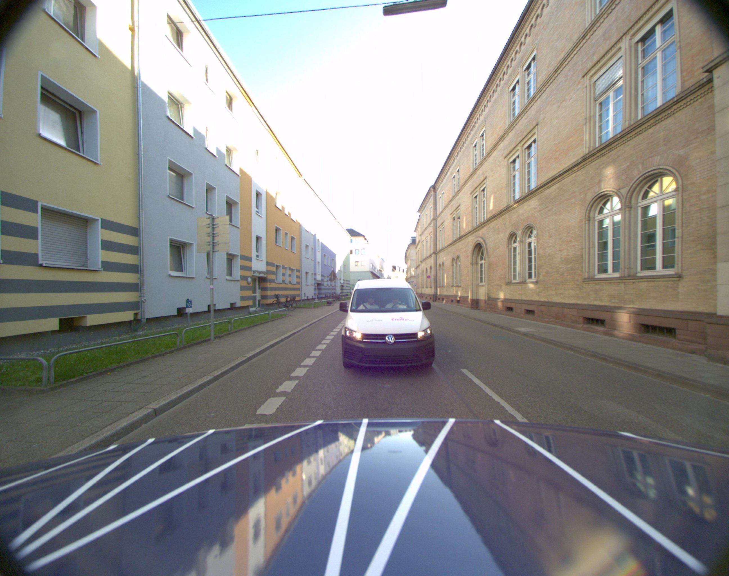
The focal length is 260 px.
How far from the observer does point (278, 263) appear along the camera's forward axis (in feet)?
61.5

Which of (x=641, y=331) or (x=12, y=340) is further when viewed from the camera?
(x=641, y=331)

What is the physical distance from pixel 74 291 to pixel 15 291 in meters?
1.06

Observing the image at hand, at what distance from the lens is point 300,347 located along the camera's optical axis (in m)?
7.53

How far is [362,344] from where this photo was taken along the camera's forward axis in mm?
4344

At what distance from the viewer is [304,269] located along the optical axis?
25.1m

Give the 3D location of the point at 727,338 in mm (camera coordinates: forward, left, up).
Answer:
(4811, -6795, -886)

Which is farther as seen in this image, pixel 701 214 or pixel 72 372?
pixel 701 214

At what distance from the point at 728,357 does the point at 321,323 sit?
39.7 feet

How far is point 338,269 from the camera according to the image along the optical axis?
40683 mm

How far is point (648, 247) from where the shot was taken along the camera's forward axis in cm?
722

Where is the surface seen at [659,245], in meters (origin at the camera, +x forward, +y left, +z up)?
(6.64, -7.60, 1.18)

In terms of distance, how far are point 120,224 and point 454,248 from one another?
2272 cm

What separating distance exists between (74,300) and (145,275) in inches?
82.5

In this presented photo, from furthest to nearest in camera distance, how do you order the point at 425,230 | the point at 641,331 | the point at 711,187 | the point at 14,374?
the point at 425,230 → the point at 641,331 → the point at 711,187 → the point at 14,374

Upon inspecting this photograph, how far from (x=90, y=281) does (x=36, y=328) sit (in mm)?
1490

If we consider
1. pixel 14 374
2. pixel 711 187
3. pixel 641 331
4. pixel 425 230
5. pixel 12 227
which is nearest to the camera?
pixel 14 374

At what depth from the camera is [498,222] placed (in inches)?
594

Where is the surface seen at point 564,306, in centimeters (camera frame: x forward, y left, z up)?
(971, -754, -60)

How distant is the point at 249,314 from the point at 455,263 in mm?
18494

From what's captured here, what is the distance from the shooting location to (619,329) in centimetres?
742

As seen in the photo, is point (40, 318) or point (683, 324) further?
point (683, 324)

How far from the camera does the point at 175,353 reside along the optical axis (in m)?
6.10
